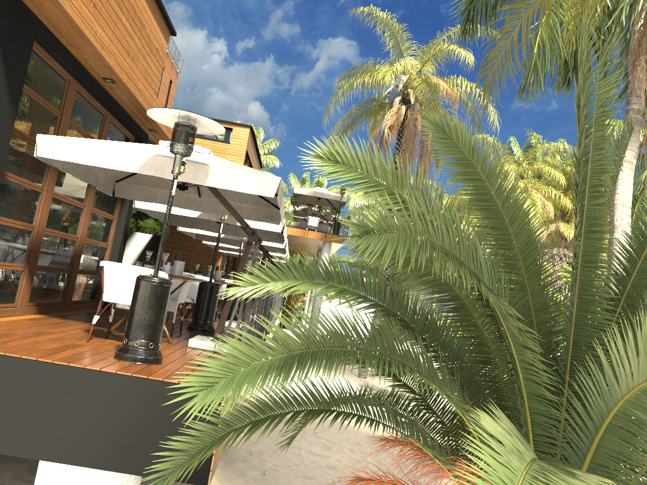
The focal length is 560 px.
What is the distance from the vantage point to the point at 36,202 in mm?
6330

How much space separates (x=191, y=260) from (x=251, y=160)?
5896 mm

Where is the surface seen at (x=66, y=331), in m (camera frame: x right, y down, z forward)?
(-2.66, 1.03, 5.80)

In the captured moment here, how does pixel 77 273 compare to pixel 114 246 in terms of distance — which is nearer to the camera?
pixel 77 273

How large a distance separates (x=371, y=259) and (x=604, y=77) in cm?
305

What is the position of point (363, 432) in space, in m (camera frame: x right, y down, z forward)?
(0.81, 4.07, 11.37)

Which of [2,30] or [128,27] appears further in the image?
[128,27]

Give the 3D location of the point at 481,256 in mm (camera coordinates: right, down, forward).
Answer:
(909, 143, 3217)

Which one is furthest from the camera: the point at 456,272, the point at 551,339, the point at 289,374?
the point at 551,339

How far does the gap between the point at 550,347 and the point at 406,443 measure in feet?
4.66

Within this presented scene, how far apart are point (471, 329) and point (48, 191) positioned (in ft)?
16.4

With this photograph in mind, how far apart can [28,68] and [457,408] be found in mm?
5196

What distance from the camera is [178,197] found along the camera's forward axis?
779cm

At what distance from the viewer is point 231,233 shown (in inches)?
439

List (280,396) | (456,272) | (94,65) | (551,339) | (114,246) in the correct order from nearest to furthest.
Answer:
1. (456,272)
2. (280,396)
3. (551,339)
4. (94,65)
5. (114,246)

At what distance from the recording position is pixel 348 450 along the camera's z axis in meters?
9.99

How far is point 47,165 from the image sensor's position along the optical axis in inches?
253

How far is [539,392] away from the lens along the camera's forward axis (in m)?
3.42

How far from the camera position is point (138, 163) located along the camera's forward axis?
542cm

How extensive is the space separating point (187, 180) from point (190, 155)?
0.50 meters

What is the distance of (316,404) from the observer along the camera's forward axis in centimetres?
369

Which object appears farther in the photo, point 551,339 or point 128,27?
point 128,27

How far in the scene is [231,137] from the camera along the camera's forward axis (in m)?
22.9
